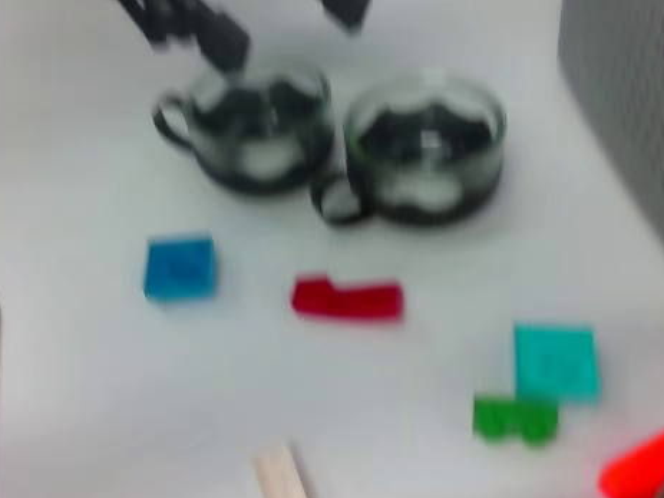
Prompt: Can you see whether the spot at pixel (x=115, y=201) or the spot at pixel (x=178, y=429) is farther from the camera?
Response: spot at pixel (x=115, y=201)

Prompt: Can you see whether the spot at pixel (x=258, y=434) or the spot at pixel (x=562, y=106) is farther from the camera?
Response: spot at pixel (x=562, y=106)

Prompt: Tell me the distance from the viewpoint to the spot at pixel (x=212, y=435). I need it in mm. Leave out the unit.
Response: 370

Prompt: Depth to the spot at pixel (x=179, y=401), please. I need it in mm. Leave out the unit.
Response: 382

Prompt: Tell me the distance between the spot at pixel (x=178, y=429) and the spot at pixel (x=562, y=106). I need it in mm. Leave out the unit.
Response: 270

